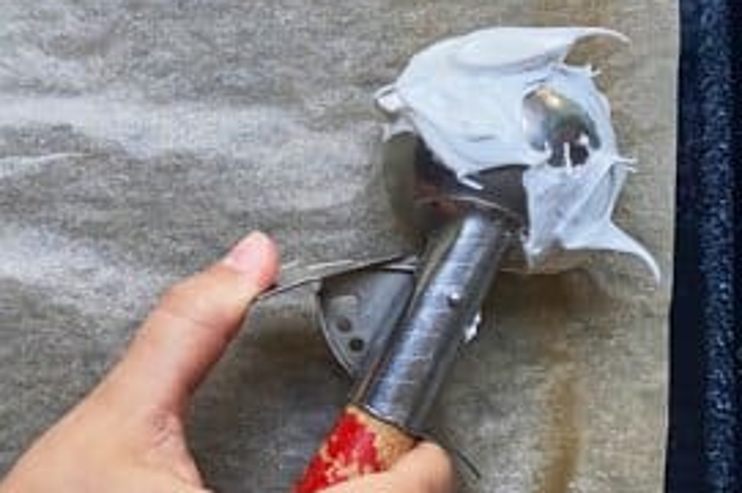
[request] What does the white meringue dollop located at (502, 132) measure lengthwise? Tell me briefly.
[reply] around 7.3 centimetres
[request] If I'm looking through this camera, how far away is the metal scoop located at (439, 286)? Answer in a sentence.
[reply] Its depth is about 56.4 centimetres.
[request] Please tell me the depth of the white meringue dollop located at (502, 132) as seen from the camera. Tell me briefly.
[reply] About 56.4 centimetres.
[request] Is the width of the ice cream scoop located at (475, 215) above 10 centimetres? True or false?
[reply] False.
